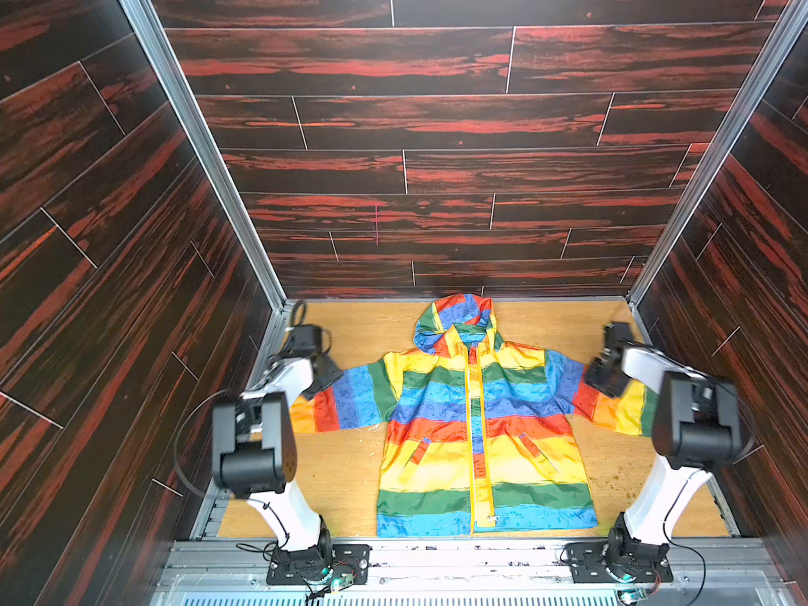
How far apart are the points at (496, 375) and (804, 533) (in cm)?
66.8
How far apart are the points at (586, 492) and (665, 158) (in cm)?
81.6
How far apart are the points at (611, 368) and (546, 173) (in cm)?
49.4
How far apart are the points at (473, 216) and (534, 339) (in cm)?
40.6
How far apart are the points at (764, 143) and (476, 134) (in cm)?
58.9
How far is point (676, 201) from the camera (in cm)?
99.1
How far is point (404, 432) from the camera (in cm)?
92.7
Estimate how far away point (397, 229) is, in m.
1.035
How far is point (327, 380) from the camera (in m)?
0.867
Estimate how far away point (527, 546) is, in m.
0.786
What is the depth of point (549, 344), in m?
1.109
